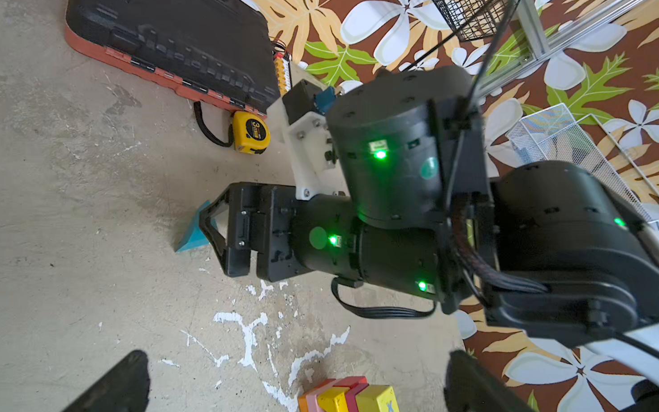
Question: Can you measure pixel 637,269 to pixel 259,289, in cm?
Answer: 32.6 centimetres.

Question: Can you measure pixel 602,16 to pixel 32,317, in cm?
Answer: 109.5 centimetres.

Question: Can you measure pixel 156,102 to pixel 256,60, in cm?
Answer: 16.2 centimetres.

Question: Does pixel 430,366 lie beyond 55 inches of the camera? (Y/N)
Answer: N.

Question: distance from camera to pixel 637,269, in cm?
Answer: 13.4 centimetres.

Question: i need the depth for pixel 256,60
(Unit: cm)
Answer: 44.0 centimetres.

